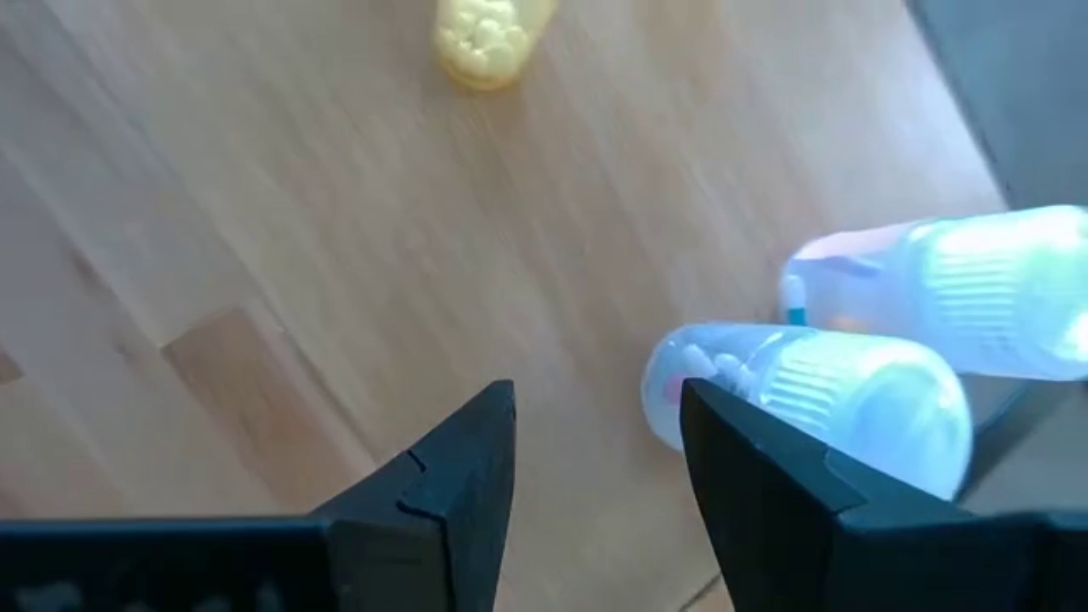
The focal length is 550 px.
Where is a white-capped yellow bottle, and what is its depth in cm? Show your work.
Pixel: (488, 31)
Edges: (436, 45), (534, 45)
Apparent span = 534 - 436 = 98 px
Actual span ≈ 2.3 cm
Distance from the camera = focal length · actual span / apparent span = 550 · 2.3 / 98 = 12.9 cm
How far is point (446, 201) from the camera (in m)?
0.27
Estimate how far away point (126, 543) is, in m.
0.03
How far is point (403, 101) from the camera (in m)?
0.26
